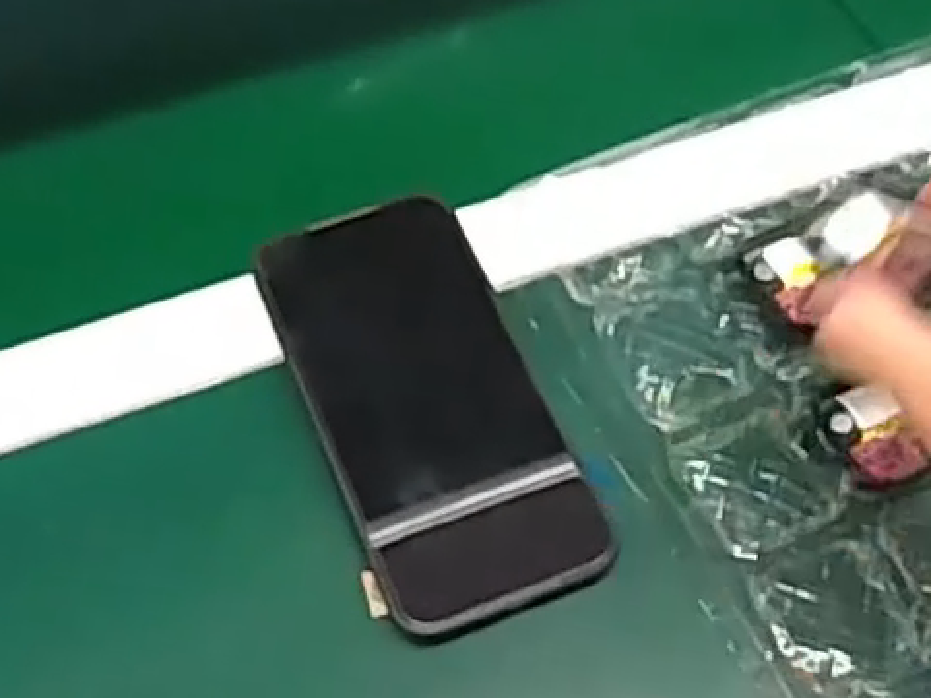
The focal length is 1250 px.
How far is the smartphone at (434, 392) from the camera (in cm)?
43.4
